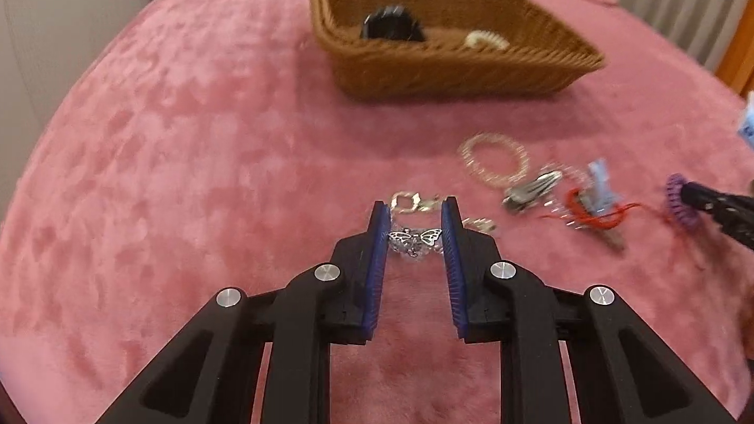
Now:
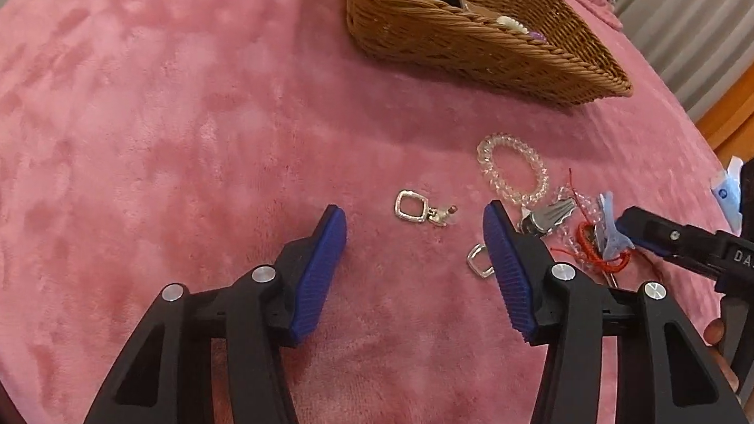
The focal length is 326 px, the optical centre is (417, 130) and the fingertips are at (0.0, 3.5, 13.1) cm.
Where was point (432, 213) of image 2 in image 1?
[422, 204]
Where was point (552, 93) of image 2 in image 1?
[529, 87]
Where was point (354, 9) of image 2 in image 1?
[337, 66]
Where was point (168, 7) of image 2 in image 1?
[195, 96]
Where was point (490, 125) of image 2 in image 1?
[469, 128]
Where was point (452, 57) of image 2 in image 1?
[424, 83]
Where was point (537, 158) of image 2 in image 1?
[516, 146]
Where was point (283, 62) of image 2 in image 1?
[291, 119]
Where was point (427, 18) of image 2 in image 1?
[389, 60]
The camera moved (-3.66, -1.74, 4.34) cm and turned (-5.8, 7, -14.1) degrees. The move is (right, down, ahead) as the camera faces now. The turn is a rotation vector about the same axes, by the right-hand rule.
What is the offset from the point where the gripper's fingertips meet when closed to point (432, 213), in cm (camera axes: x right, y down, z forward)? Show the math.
Same point in image 1: (422, 204)
Lens distortion: small
Without the rotation = (422, 204) rotated by (5.8, -7, 14.1) degrees = (369, 165)
Parallax in x = 369 - 432 = -63 px
Pixels from centre = 369 - 417 = -48 px
Depth = (focal length · move right - pixels from centre · move ahead) / parallax = (326 · (-3.66) - (-48) · 4.34) / (-63) = (-1193.16 - (-208.32)) / (-63) = -984.84 / (-63) = 15.6 cm
Right of the camera = (x - centre x) · depth / focal length = (432 - 417) · 15.6 / 326 = 0.7 cm
Down from the camera = (y - centre y) · depth / focal length = (213 - 130) · 15.6 / 326 = 4.0 cm
From the fingertips = (right, down, depth) - fingertips = (0.7, 4.0, 15.6) - (0.0, 3.5, 13.1) = (0.7, 0.5, 2.5) cm
If I closed now, would that point be between the fingertips? no
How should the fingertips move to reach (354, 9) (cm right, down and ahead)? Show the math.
Same point in image 1: (337, 66)
Lens distortion: small
Without the rotation = (337, 66) rotated by (5.8, -7, 14.1) degrees = (314, 4)
Parallax in x = 314 - 354 = -40 px
Pixels from centre = 314 - 417 = -103 px
Depth = (focal length · move right - pixels from centre · move ahead) / parallax = (326 · (-3.66) - (-103) · 4.34) / (-40) = (-1193.16 - (-447.02)) / (-40) = -746.14 / (-40) = 18.7 cm
Right of the camera ≈ -3.8 cm
Down from the camera ≈ -7.3 cm
From the fingertips = (right, down, depth) - fingertips = (-3.8, -7.3, 18.7) - (0.0, 3.5, 13.1) = (-3.8, -10.8, 5.6) cm
If I closed now, would that point be between the fingertips? no
